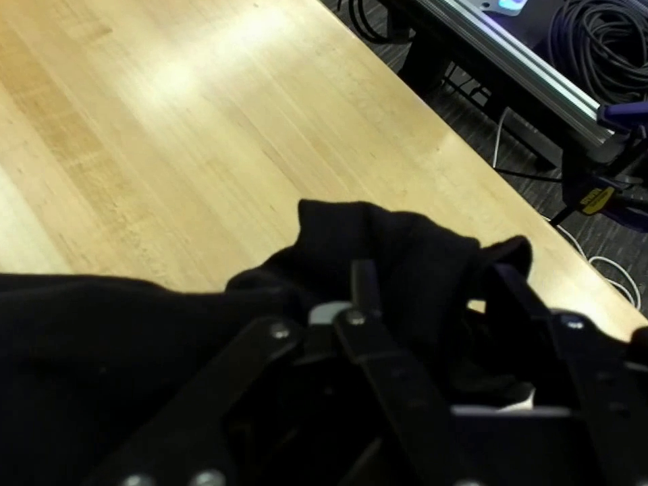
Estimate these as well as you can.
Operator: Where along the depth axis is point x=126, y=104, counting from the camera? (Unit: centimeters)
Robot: 32 cm from the camera.
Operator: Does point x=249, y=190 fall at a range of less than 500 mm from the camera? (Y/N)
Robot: Y.
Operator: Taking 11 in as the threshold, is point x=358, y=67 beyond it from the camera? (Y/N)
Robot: Y.
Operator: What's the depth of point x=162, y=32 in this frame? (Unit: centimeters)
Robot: The camera is 35 cm from point x=162, y=32.
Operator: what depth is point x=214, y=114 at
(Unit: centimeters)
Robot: Somewhere near 33 cm.
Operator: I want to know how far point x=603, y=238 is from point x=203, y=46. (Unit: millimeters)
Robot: It's about 1660 mm.
